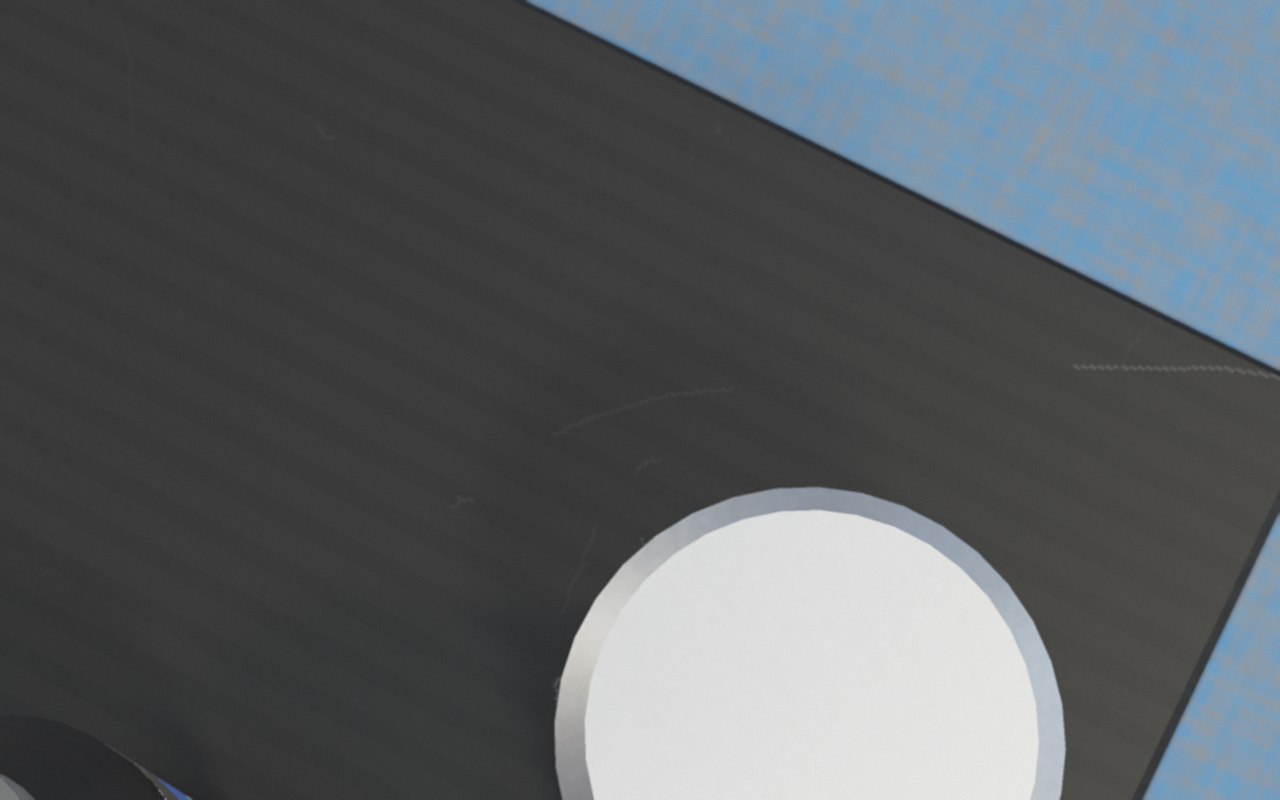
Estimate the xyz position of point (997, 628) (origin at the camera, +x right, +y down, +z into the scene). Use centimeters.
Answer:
(4.6, 2.9, 33.8)

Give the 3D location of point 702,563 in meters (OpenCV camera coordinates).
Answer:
(0.008, 0.021, 0.341)

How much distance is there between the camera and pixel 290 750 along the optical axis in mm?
457

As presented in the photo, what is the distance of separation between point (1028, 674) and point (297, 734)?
0.165 meters

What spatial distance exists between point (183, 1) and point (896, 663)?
22.4 centimetres

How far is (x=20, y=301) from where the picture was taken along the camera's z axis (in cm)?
47.8

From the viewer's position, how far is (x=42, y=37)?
49.1 centimetres

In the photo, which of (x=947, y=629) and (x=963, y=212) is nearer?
(x=947, y=629)

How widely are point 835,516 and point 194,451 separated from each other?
6.55 inches

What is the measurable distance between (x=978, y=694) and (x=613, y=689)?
0.047m

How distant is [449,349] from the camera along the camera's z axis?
1.560ft

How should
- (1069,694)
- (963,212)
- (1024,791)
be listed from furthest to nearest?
(963,212), (1069,694), (1024,791)

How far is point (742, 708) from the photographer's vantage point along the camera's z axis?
13.23 inches

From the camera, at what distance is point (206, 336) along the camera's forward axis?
47.6cm

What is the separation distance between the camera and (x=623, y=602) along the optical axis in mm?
340

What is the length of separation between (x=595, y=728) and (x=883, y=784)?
0.037 m

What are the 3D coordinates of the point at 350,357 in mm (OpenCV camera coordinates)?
(-52, -8, 475)

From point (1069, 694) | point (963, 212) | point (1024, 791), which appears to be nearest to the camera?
point (1024, 791)

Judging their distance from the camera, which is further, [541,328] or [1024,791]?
[541,328]

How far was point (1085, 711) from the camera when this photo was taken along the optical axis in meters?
0.458

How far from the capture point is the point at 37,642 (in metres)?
0.462

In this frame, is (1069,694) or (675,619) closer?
(675,619)
